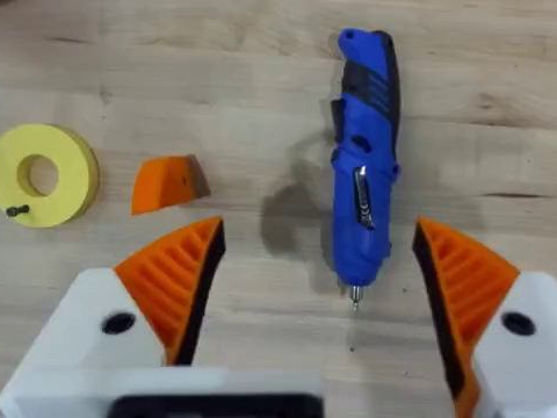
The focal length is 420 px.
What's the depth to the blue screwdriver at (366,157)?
12.8 inches
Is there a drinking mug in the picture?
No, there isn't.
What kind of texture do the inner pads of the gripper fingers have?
Raised parallel ridges
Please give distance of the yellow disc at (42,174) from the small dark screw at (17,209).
1.5 inches
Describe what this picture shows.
A gripper with two fingers is above a wooden surface holding a blue and black power tool, a yellow ring-shaped disc and a small orange block.
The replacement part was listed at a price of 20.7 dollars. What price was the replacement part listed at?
The replacement part was listed at 20.7 dollars.
